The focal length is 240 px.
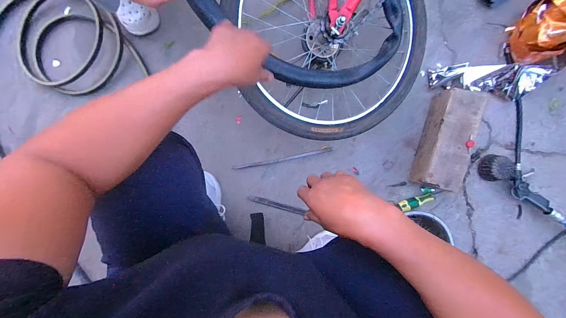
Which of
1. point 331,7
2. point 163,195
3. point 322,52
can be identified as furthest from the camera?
point 322,52

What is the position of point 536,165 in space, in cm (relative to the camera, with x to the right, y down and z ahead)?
(69.7, 1.8, 65.9)

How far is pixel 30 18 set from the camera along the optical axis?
2.333 feet

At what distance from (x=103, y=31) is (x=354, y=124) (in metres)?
0.77

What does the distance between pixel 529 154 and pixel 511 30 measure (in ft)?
1.10

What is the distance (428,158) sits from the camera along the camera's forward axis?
0.62 meters

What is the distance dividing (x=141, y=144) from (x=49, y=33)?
2.575 feet

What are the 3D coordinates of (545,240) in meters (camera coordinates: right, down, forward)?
(0.735, 0.229, 0.671)

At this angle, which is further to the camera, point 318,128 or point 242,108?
point 242,108

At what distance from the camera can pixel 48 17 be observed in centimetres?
71.3

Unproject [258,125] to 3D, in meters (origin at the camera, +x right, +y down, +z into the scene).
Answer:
(-0.073, -0.102, 0.719)

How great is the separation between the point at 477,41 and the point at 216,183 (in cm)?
81.7

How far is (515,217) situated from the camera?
679 millimetres

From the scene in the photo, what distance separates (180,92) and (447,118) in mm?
611

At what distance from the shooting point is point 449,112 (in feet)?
1.94

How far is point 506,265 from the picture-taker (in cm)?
69.6

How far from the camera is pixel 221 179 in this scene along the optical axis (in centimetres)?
70.5

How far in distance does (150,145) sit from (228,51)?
151mm

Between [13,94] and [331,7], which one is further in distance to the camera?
[13,94]

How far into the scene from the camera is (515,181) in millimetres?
653

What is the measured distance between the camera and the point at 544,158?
65.8cm

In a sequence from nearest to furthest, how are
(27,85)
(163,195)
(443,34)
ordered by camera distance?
1. (163,195)
2. (443,34)
3. (27,85)

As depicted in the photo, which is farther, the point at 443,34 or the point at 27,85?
the point at 27,85
